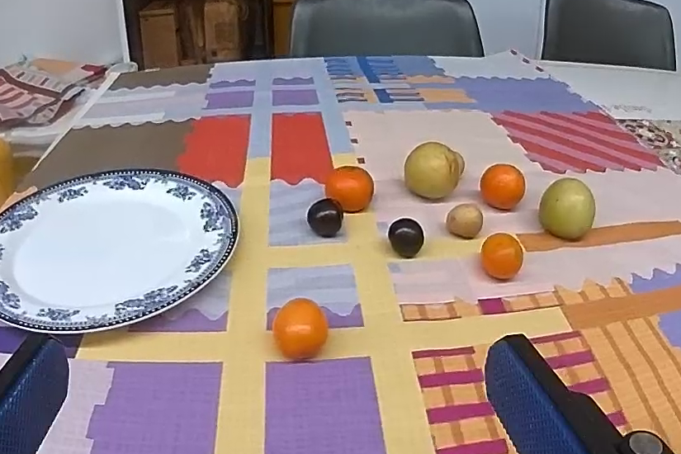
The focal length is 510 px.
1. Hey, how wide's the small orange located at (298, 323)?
That'd be about 31 mm.
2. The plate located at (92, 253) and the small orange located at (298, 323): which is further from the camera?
The plate is further.
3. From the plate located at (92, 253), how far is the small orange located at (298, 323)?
The distance is about 186 mm.
